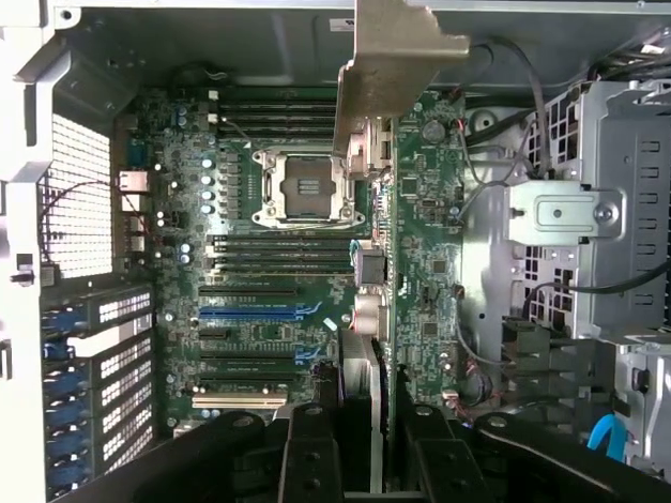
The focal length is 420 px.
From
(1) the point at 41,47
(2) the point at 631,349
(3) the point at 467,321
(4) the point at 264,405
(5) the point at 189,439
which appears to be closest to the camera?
(5) the point at 189,439

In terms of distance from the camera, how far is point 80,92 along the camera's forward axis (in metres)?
0.285

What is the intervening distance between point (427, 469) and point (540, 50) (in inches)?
12.84

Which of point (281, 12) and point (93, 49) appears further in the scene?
point (93, 49)

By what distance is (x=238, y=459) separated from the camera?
9.4cm

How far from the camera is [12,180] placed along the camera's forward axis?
0.787 feet

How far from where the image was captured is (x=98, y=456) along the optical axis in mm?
293

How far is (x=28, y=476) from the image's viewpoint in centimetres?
24.3

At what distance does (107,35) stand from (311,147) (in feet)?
0.574

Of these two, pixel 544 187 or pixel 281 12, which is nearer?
pixel 281 12

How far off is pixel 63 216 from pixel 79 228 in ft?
0.071

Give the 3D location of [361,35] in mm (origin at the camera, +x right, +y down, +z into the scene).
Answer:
(5, -44, 87)

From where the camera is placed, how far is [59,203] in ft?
0.918

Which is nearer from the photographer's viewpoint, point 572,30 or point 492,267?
point 572,30

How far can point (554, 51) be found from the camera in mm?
312

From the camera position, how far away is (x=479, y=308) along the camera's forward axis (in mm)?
409

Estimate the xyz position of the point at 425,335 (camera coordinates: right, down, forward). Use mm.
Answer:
(84, 79, 393)

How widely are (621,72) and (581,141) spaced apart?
2.25 inches

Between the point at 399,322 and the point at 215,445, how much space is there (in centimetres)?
31.6

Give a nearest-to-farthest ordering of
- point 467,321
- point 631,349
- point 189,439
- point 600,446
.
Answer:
point 189,439 → point 631,349 → point 600,446 → point 467,321

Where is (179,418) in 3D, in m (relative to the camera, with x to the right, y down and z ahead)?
(-0.148, 0.159, 0.394)

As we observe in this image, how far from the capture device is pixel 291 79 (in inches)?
14.82
